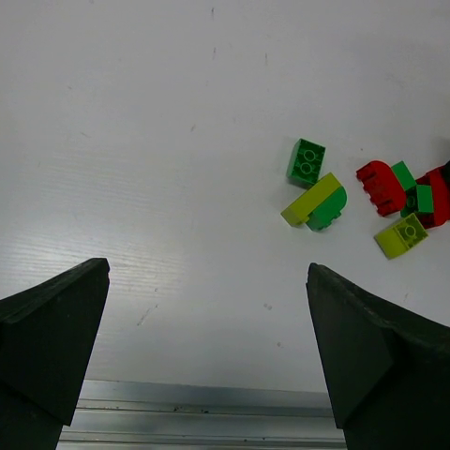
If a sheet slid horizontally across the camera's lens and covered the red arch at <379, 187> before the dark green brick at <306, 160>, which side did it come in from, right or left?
right
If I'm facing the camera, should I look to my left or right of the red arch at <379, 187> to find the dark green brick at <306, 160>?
right
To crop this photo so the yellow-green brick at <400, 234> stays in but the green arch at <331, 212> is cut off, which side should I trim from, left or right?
left
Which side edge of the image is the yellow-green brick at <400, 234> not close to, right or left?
left
